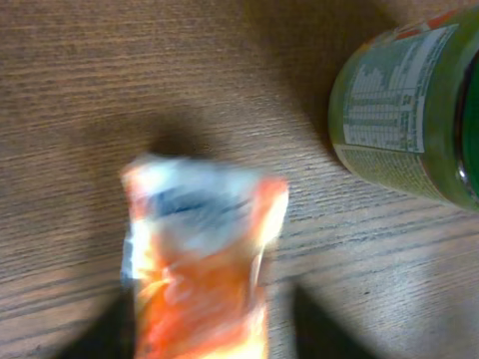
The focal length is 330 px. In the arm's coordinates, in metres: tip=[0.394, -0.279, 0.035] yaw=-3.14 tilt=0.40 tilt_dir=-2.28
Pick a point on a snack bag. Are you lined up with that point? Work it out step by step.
Snack bag: at (208, 205)
Spot straight below the gripper: (203, 275)
Error right in the image ≈ 0.002 m
Error up in the image ≈ 0.024 m
Image right, in the arm's axes = (cos(yaw), sin(yaw)) = (cos(-3.14), sin(-3.14)) = (-1.000, -0.002)
Image up, in the arm's axes = (-sin(yaw), cos(yaw)) = (0.002, -1.000)
Move = error right * image right + error up * image up = 0.002 * (-1.000, -0.002) + 0.024 * (0.002, -1.000) = (-0.002, -0.024) m
Goal = tip + move = (0.394, -0.279) + (-0.002, -0.024) = (0.392, -0.303) m
Distance to move = sqrt((-0.002)^2 + (-0.024)^2) = 0.024 m
Lined up (within 0.02 m)? 0.024 >= 0.02, so no
